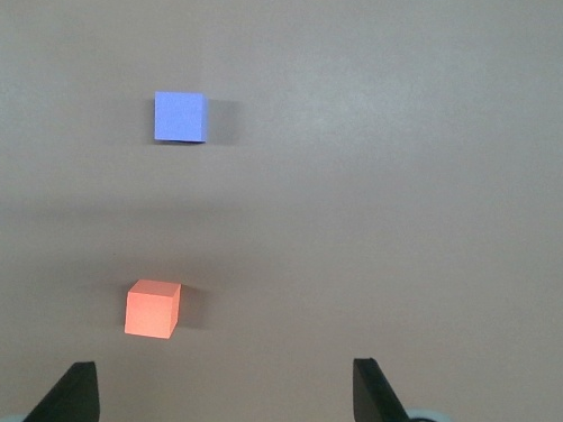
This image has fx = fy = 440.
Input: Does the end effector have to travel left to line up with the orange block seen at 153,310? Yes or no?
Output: Yes.
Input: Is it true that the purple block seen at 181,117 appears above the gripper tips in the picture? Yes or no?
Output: Yes.
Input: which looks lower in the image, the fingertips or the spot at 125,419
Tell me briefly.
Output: The spot at 125,419 is lower in the image.
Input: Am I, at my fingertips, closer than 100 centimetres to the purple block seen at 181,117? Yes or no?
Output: Yes.
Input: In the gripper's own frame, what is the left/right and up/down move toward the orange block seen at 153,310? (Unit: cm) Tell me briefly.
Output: You'd move 12.1 centimetres left and 12.4 centimetres down.
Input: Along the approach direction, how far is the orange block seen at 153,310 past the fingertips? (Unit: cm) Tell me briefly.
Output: 40.9 centimetres forward.
